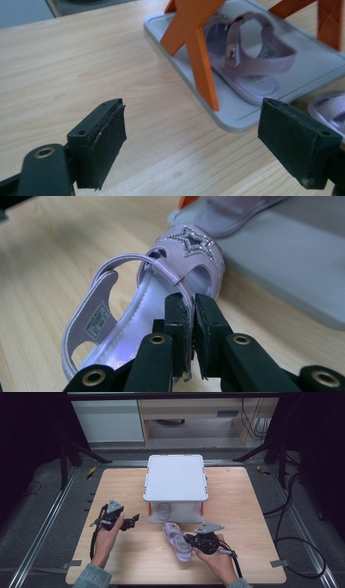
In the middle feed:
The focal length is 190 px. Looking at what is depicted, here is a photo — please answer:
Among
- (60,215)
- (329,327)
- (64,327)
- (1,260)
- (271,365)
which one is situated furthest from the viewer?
(60,215)

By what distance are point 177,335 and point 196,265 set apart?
65 mm

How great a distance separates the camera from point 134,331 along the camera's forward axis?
160mm

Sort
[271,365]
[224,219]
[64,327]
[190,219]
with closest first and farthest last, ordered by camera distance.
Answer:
[271,365] → [64,327] → [224,219] → [190,219]

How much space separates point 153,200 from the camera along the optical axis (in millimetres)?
320

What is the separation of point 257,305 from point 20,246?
35.0cm

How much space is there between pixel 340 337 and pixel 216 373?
0.143 m

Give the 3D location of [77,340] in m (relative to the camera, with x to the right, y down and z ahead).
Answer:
(-0.060, 0.029, 0.120)

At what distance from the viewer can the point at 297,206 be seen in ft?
0.809

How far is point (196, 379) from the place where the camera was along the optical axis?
0.150 m

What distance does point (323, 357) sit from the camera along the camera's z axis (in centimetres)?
14.8

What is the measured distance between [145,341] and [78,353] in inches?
5.62

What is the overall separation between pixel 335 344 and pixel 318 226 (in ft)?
0.463

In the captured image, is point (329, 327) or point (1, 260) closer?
point (329, 327)

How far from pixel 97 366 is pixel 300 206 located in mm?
297

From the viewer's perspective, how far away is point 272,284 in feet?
0.603

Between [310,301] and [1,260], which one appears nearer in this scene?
[310,301]

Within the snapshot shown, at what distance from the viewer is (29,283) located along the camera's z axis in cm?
24.5

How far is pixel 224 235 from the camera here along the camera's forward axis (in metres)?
0.224

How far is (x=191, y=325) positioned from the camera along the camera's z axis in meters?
0.091

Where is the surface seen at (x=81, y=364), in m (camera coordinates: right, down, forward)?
(-0.080, 0.061, 0.165)

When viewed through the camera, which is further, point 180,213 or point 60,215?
point 60,215

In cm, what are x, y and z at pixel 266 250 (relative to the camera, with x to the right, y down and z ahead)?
(10.3, -4.6, 20.9)
